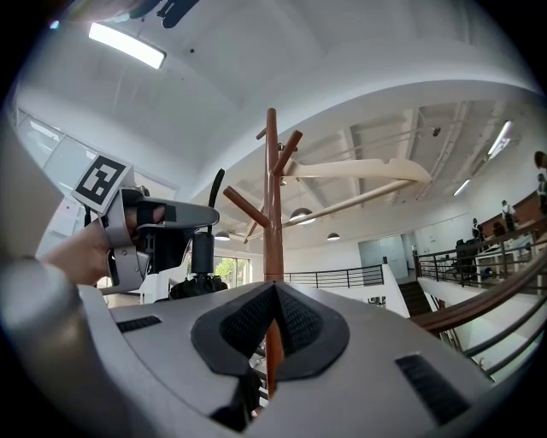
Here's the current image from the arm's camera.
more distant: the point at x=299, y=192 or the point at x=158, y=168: the point at x=299, y=192
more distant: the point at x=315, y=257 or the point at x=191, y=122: the point at x=315, y=257
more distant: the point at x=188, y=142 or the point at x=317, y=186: the point at x=317, y=186
